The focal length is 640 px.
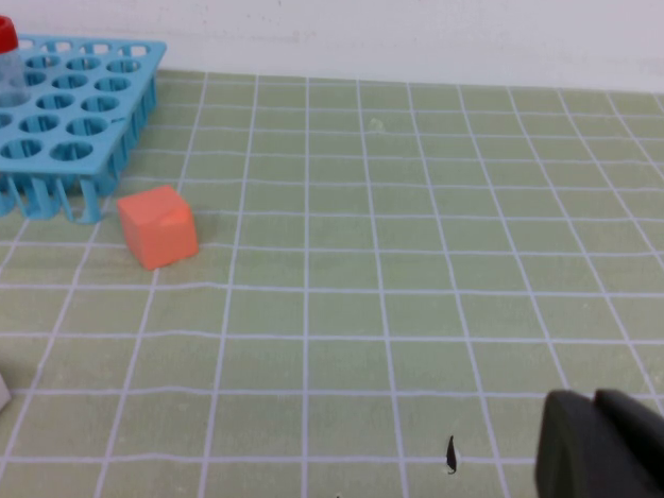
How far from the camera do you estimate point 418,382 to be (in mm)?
363

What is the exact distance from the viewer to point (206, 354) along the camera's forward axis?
369 mm

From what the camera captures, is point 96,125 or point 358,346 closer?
point 358,346

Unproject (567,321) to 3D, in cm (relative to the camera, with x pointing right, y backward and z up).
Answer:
(14.9, -40.8, -4.6)

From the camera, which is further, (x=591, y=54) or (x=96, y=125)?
(x=591, y=54)

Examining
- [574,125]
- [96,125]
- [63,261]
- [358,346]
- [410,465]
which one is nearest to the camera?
[410,465]

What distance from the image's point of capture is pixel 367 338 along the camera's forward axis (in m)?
0.387

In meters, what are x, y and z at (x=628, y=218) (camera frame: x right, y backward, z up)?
(0.226, -0.498, 0.023)

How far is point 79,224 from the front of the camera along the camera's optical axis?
0.451 m

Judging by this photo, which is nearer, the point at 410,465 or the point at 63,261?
the point at 410,465

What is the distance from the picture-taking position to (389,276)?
430mm

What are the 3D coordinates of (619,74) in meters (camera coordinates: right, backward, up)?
(0.286, -0.651, 0.174)

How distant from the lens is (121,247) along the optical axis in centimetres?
43.6

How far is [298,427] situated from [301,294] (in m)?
0.100

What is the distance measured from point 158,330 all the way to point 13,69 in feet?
0.778

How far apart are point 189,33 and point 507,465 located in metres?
0.482

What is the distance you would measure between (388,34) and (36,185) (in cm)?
35.4

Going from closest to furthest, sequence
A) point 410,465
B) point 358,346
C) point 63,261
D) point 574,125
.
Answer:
point 410,465 < point 358,346 < point 63,261 < point 574,125

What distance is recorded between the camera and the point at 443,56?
2.081 ft

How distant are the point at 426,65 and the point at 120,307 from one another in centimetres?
39.6

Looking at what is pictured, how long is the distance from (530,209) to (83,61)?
384 mm

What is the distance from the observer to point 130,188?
48.8cm

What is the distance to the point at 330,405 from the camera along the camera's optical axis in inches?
13.70
